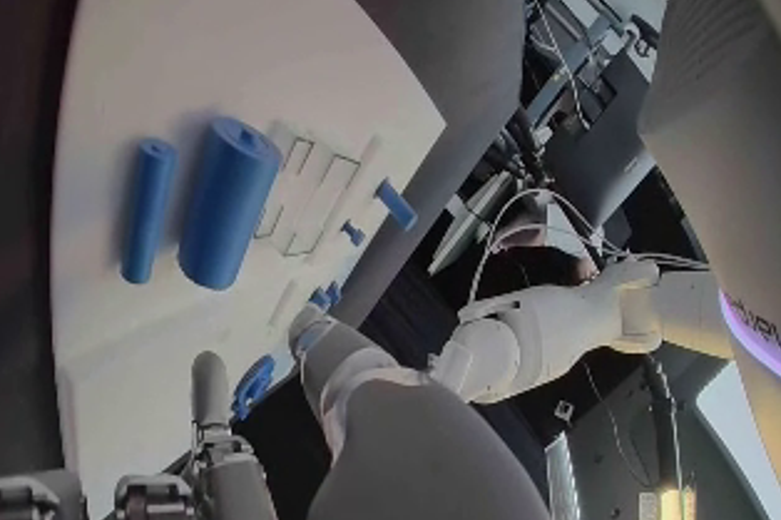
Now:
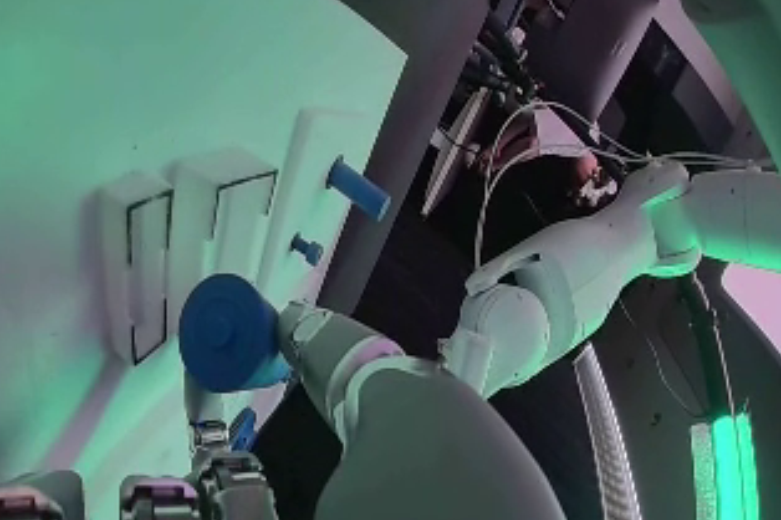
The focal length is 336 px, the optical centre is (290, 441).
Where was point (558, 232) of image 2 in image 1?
[538, 293]
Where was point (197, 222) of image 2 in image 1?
[316, 169]
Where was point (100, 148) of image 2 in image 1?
[289, 99]
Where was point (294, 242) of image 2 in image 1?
[345, 225]
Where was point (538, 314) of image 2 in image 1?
[512, 345]
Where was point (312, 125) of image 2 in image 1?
[378, 147]
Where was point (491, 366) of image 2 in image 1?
[468, 373]
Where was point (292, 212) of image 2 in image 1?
[350, 203]
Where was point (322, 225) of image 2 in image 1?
[361, 225]
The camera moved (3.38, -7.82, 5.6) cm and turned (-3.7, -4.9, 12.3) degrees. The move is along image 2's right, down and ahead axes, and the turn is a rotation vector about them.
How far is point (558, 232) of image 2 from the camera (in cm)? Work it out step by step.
In image 1: (538, 293)
Lens distortion: too large to triangulate
Depth by eye ~ 27.8 cm
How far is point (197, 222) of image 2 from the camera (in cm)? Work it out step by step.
In image 1: (316, 169)
Lens distortion: too large to triangulate
Depth by eye ~ 10.7 cm
